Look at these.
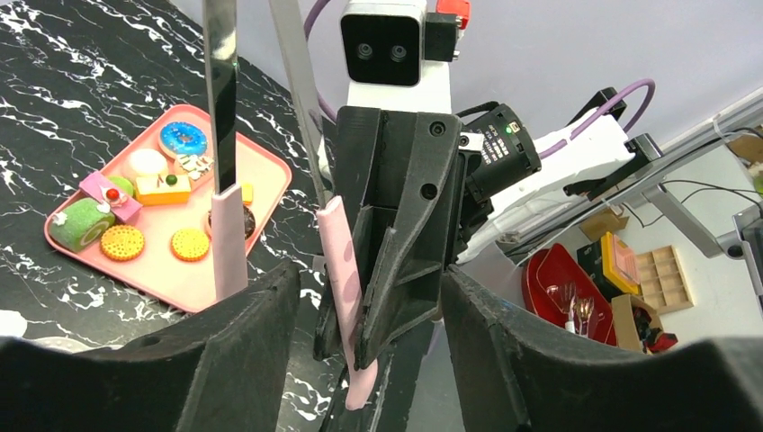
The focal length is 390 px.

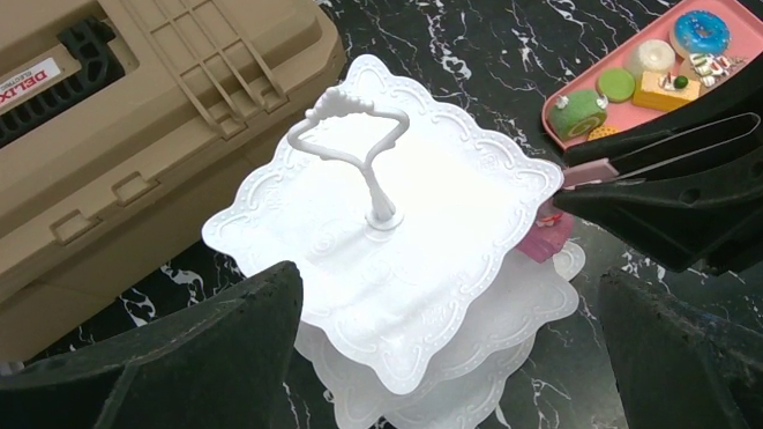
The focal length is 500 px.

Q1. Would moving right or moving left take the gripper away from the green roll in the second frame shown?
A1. left

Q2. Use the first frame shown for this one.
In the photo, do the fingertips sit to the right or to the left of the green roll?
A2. right

